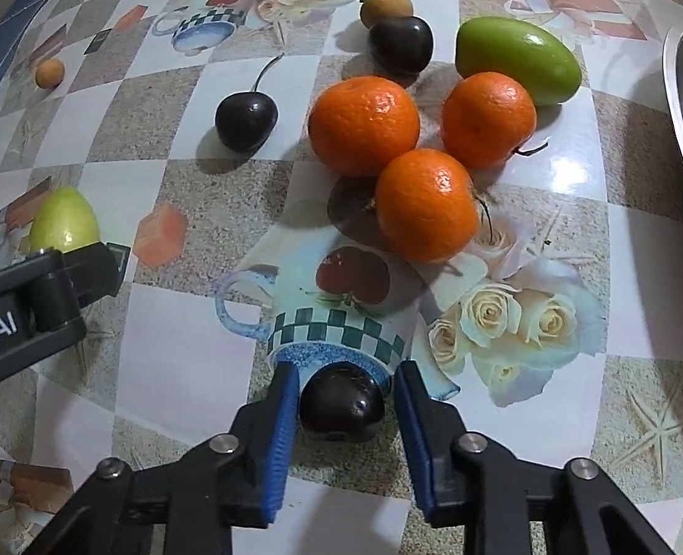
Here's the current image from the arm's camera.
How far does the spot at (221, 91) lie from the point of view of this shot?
17.0 cm

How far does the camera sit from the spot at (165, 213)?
16.1 cm

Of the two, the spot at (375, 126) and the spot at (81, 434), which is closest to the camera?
The spot at (375, 126)

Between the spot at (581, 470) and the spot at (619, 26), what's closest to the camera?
The spot at (581, 470)

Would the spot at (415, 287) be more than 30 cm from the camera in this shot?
No

